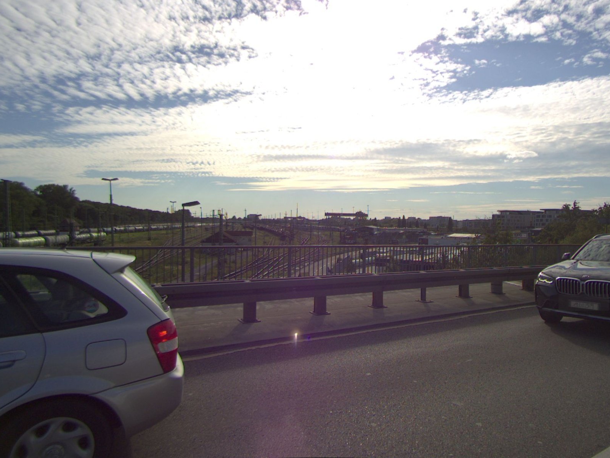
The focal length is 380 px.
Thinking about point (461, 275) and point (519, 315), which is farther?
point (461, 275)

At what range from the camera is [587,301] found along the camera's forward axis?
574 cm

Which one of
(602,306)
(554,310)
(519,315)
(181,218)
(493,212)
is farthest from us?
(493,212)

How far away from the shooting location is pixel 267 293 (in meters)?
5.88

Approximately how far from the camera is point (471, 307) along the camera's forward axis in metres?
7.58

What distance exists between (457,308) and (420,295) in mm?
867

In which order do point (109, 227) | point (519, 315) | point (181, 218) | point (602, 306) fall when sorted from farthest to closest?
point (109, 227) > point (181, 218) > point (519, 315) > point (602, 306)

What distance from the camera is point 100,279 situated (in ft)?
7.99

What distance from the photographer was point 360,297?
8.02 m

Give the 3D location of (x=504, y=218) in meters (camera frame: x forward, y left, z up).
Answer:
(23.90, -13.02, 0.64)

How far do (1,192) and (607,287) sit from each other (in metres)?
61.8

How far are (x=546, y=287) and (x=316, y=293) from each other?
389 centimetres

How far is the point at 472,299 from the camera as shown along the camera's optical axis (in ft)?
26.9

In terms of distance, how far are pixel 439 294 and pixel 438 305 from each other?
133 centimetres

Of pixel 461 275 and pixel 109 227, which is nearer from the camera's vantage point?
pixel 461 275

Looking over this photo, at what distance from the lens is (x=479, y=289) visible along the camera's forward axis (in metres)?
9.27

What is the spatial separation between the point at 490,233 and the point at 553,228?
114ft

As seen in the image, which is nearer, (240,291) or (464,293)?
(240,291)

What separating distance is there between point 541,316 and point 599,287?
97cm

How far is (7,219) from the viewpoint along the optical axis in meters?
50.2

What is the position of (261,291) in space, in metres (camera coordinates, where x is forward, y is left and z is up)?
(5.90, 0.67, -0.93)

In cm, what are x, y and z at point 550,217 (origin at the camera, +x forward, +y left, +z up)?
(5155, -3482, 156)

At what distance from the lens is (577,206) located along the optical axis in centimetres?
5075
